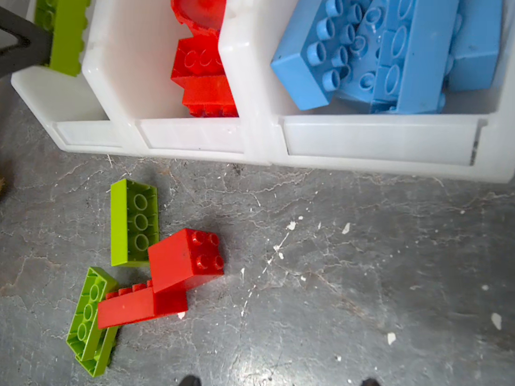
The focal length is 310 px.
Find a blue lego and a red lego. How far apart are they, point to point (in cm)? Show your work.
Blue lego: at (310, 61), depth ≈ 14.9 cm
Red lego: at (185, 257), depth ≈ 20.7 cm
Gap across the image ≈ 12.2 cm
Depth gap = 20.7 - 14.9 = 5.8 cm
Total distance = sqrt(gap across the image^2 + depth gap^2) = sqrt(12.2^2 + 5.8^2) = 13.5 cm
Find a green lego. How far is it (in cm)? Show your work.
Location: (135, 205)
Opposite edges: (135, 182), (135, 266)
Size in pixels = 266 - 182 = 84 px
Real size ≈ 6.5 cm
Depth = focal length * real size / size in pixels = 310 * 6.5 / 84 = 24.0 cm
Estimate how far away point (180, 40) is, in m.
0.247
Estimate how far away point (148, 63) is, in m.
0.230
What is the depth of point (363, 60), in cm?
17.6
